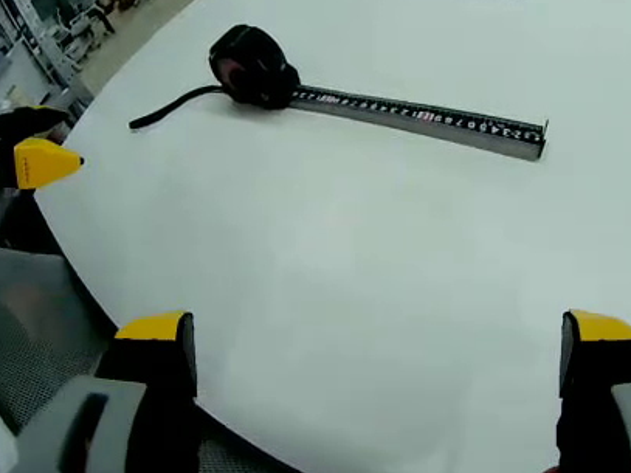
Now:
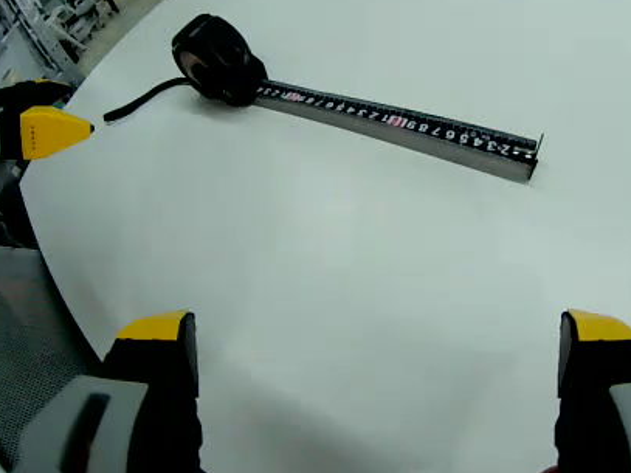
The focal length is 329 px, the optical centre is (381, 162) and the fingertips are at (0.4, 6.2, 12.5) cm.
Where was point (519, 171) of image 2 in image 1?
[530, 152]
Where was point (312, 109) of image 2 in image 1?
[347, 109]
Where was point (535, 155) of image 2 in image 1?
[543, 138]
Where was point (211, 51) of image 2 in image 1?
[253, 58]
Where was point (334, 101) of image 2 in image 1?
[367, 102]
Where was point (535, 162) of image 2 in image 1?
[543, 143]
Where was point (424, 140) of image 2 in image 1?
[449, 131]
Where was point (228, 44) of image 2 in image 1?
[267, 51]
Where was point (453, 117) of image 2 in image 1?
[472, 110]
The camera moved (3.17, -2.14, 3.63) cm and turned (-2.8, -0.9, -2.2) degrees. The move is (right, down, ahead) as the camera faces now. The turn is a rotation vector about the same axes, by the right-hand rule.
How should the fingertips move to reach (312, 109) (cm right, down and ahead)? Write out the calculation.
Match in image 1: (347, 109)
Lens distortion: small
Without the rotation = (347, 109) rotated by (2.8, 0.9, 2.2) degrees = (354, 91)
Shift in x = 354 - 312 = 42 px
Pixels from centre = 354 - 381 = -27 px
Depth = (focal length × move right - pixels from centre × move ahead) / shift = (329 × 3.17 - (-27) × 3.63) / 42 = (1042.93 - (-98.01)) / 42 = 1140.94 / 42 = 27.2 cm
Right of the camera ≈ -5.9 cm
Down from the camera ≈ -4.4 cm
Offset = (right, down, depth) - fingertips = (-5.9, -4.4, 27.2) - (0.4, 6.2, 12.5) = (-6.3, -10.6, 14.7) cm
Between the fingers? no
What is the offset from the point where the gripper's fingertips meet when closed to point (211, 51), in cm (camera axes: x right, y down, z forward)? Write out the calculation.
Match in image 1: (253, 58)
Lens distortion: too large to triangulate
Estimated depth ≈ 24.4 cm
Right of the camera ≈ -14.6 cm
Down from the camera ≈ -9.4 cm
Offset = (right, down, depth) - fingertips = (-14.6, -9.4, 24.4) - (0.4, 6.2, 12.5) = (-15.0, -15.6, 11.9) cm
Between the fingers? no
